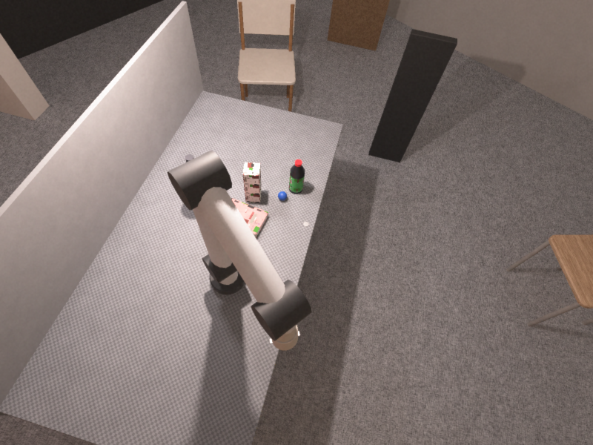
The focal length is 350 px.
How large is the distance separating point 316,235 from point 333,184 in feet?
1.598

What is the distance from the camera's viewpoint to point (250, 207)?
1.507 metres

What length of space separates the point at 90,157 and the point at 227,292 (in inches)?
26.67

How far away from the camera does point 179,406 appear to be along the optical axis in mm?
1128

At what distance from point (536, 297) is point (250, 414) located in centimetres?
214.3

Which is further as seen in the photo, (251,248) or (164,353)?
(164,353)

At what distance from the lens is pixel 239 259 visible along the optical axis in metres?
0.828

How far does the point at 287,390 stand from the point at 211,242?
50.88 inches

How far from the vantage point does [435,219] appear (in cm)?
261.3

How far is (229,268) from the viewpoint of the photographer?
119.5 cm

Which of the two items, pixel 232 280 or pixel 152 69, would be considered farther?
pixel 152 69

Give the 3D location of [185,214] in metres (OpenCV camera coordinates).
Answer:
(-0.482, -0.034, 1.504)

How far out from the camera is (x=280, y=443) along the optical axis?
5.948ft

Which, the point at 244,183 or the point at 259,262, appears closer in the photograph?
the point at 259,262

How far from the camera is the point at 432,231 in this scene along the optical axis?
2.553 meters

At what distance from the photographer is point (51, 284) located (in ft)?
3.868

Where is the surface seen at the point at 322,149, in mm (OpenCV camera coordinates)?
(134, -371, 1754)
